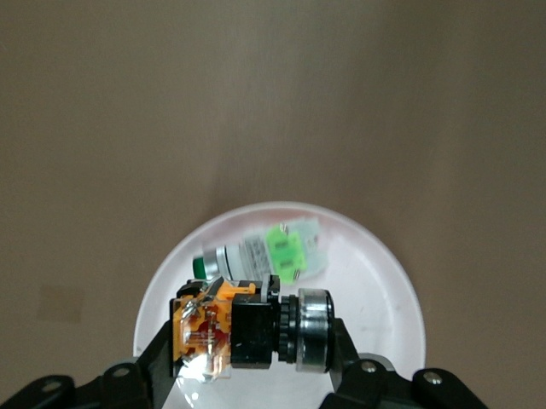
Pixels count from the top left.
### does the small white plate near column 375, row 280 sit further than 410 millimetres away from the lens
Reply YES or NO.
NO.

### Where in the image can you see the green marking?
column 287, row 249

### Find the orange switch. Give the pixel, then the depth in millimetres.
column 248, row 333, 134 millimetres

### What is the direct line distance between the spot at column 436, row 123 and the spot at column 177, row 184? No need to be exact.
189 millimetres.

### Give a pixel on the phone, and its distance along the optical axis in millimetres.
Not visible.

